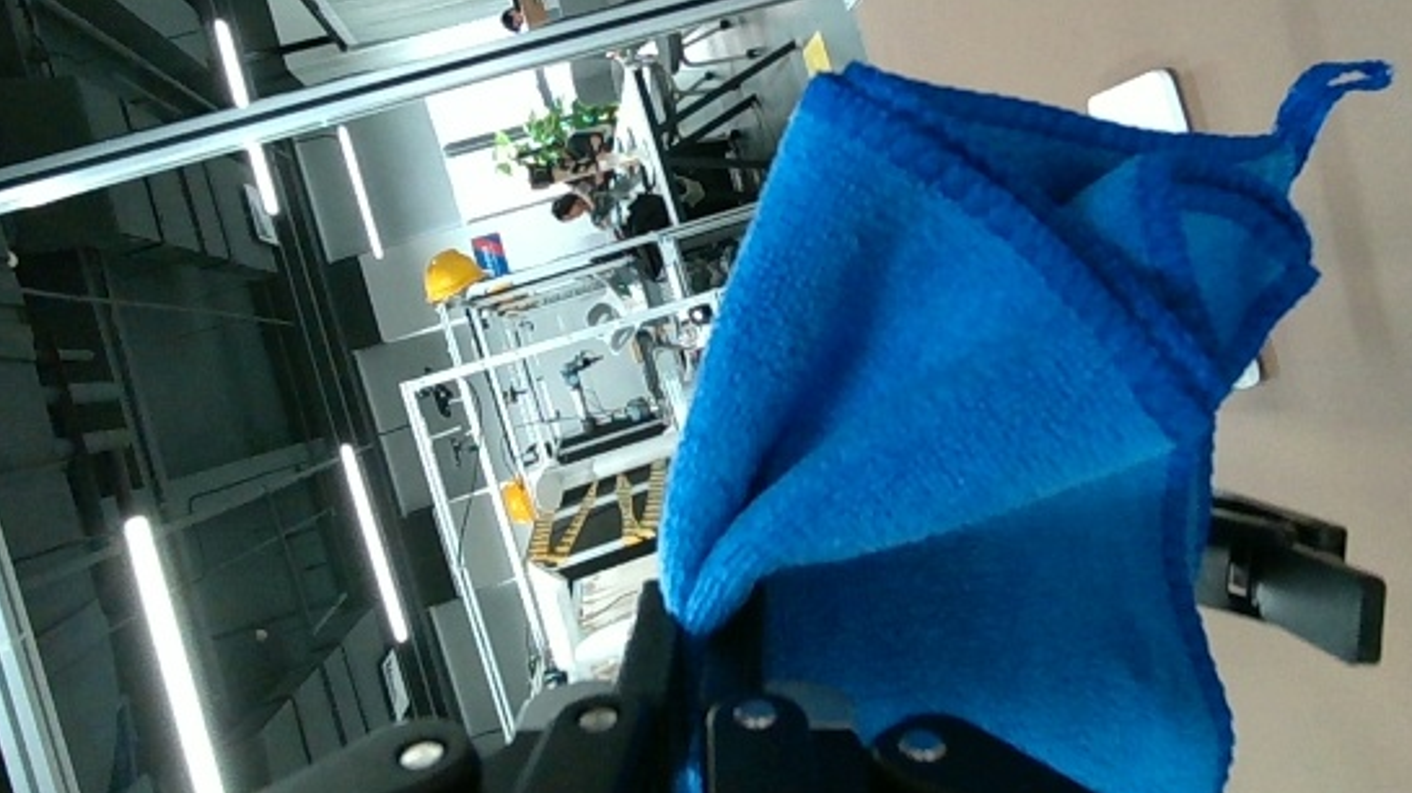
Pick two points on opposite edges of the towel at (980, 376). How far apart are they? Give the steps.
True size: about 7.8 cm
Endpoints: (717, 314), (1214, 431)
Apparent size = sqrt((1214 - 717)^2 + (431 - 314)^2) = 511 px
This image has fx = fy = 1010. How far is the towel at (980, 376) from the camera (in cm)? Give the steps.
Depth = focal length * true size / apparent size = 1010 * 7.8 / 511 = 15.4 cm
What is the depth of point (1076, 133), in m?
0.155
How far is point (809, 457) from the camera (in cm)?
15.4
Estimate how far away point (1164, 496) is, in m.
0.160
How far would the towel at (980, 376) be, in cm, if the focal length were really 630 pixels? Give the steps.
Depth = focal length * true size / apparent size = 630 * 7.8 / 511 = 9.6 cm
